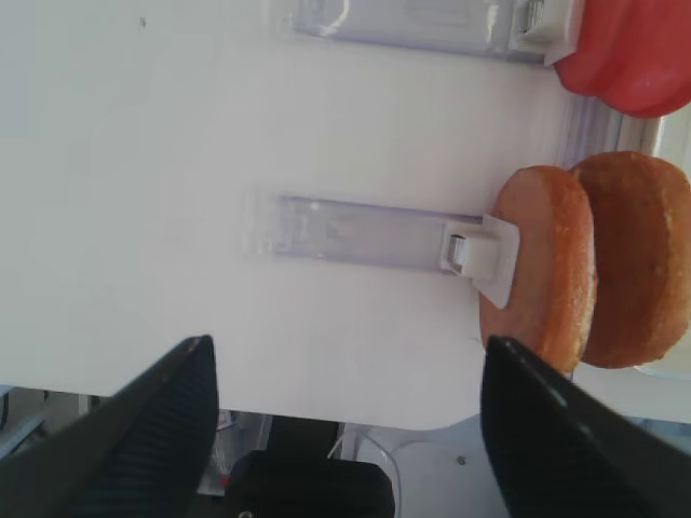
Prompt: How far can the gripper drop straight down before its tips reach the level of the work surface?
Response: 6.7 inches

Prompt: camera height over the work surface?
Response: 11.2 inches

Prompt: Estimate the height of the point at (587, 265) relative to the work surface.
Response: 3.8 inches

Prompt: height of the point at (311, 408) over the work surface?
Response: 0.0 inches

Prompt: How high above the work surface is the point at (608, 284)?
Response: 2.7 inches

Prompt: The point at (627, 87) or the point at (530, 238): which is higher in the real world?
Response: the point at (530, 238)

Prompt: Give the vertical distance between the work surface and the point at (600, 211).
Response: 2.2 inches

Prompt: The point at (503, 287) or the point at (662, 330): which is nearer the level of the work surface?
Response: the point at (503, 287)

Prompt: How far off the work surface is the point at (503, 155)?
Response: 0.0 inches

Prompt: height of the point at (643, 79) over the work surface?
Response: 2.1 inches

